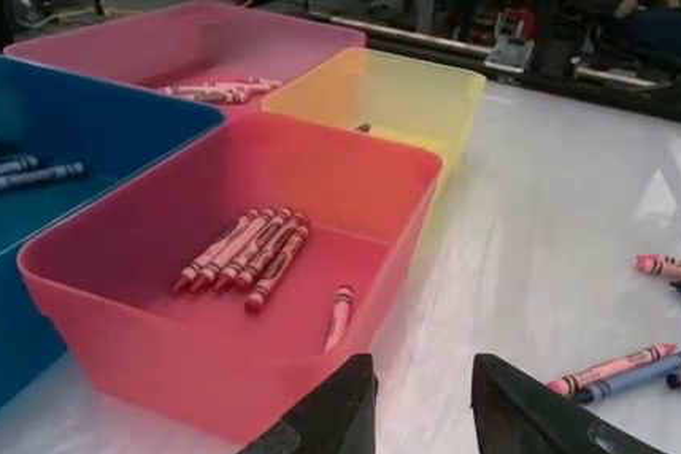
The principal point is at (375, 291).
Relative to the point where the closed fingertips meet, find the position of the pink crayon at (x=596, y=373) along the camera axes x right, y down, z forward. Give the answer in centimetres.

(10.1, 2.3, 14.8)

